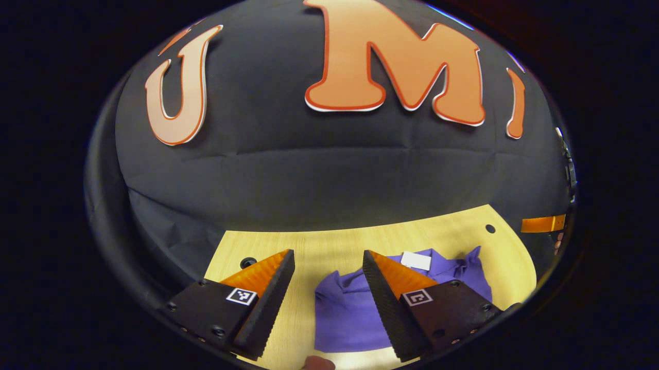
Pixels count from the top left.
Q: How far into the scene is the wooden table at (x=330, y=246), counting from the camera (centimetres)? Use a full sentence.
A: The distance between the lens and the wooden table at (x=330, y=246) is 47.1 centimetres.
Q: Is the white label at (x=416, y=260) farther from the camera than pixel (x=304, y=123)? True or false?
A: true
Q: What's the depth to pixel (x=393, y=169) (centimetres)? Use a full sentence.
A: Pixel (x=393, y=169) has a depth from the camera of 34.9 centimetres.
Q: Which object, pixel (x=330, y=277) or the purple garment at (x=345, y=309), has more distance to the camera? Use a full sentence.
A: Between pixel (x=330, y=277) and the purple garment at (x=345, y=309), the more distant from the lens is pixel (x=330, y=277).
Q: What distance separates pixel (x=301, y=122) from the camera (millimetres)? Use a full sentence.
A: Relative to the camera, pixel (x=301, y=122) sits at a depth of 268 millimetres.
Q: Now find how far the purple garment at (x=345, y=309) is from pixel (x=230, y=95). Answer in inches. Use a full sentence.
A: Pixel (x=230, y=95) and the purple garment at (x=345, y=309) sit about 21.7 inches from each other.
